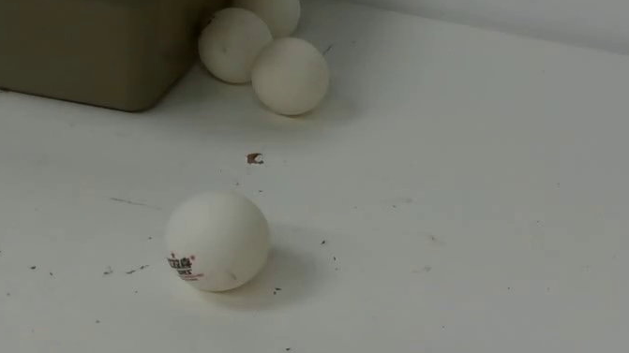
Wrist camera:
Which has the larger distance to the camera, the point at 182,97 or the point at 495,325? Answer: point at 182,97
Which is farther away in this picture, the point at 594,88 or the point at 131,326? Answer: point at 594,88
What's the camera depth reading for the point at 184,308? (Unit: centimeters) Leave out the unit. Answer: 35.0
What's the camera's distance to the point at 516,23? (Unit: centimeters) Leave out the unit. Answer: 58.1
